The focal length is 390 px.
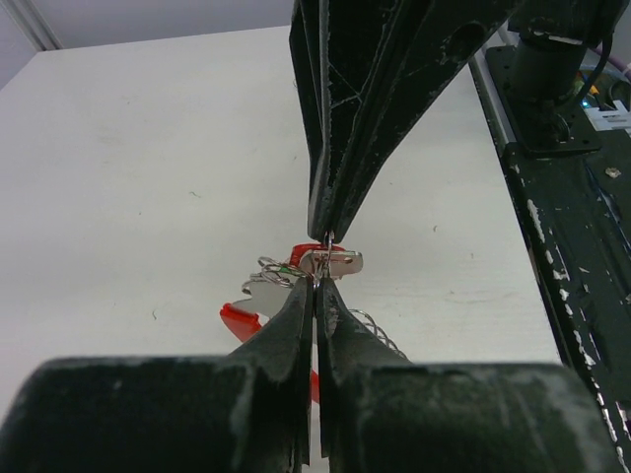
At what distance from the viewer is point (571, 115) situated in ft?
1.269

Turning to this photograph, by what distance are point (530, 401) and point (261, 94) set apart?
51.7 centimetres

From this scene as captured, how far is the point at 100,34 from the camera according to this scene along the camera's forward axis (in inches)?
27.29

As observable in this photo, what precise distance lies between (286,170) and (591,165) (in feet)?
0.952

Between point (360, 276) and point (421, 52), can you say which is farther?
point (360, 276)

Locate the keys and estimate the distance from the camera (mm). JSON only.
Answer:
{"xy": [340, 262], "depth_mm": 151}

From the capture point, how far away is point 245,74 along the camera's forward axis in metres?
0.535

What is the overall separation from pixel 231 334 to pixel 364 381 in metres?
0.282

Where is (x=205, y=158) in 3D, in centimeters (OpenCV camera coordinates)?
(-13.1, -8.8, 43.3)

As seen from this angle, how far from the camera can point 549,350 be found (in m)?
0.262

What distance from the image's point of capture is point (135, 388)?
3.2cm

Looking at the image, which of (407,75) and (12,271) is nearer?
(407,75)

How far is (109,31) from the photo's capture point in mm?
688

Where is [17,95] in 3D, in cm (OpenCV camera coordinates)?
(-46.6, -21.5, 58.2)

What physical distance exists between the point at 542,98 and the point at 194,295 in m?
0.395

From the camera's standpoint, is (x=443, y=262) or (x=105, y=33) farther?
(x=105, y=33)

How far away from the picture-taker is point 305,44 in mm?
135

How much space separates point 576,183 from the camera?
0.343m
